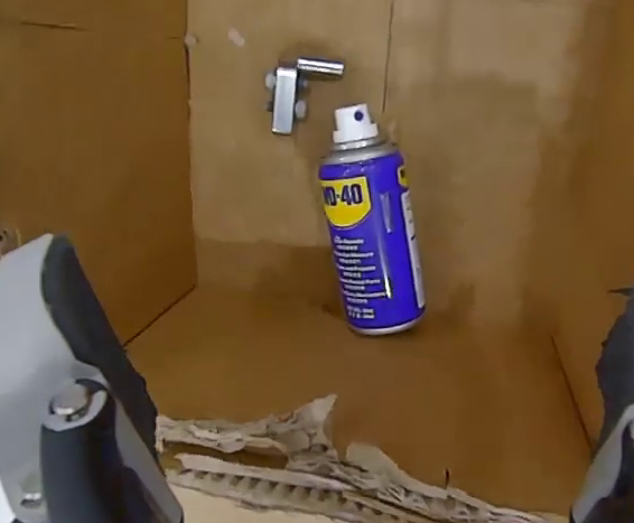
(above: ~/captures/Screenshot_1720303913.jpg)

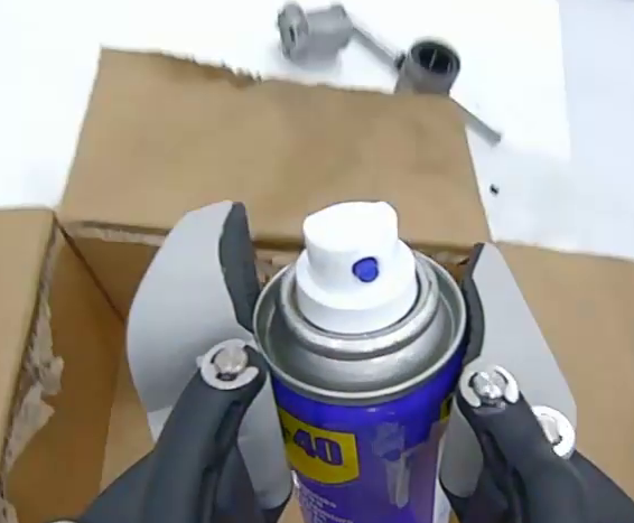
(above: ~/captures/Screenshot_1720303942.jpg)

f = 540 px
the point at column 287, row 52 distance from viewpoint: 0.552 m.
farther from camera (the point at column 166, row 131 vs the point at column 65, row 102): The point at column 65, row 102.
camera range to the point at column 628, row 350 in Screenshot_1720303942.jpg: 0.286 m.
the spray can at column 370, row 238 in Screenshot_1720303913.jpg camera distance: 0.264 m.
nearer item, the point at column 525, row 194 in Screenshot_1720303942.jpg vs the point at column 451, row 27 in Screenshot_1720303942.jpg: The point at column 525, row 194 in Screenshot_1720303942.jpg.
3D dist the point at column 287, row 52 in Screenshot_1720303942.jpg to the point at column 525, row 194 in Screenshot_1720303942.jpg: 0.280 m.
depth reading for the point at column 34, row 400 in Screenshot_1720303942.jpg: 0.249 m.
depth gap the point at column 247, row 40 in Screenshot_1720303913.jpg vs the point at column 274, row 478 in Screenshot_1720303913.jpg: 0.096 m.
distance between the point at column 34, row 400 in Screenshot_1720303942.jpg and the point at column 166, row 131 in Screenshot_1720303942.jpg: 0.151 m.
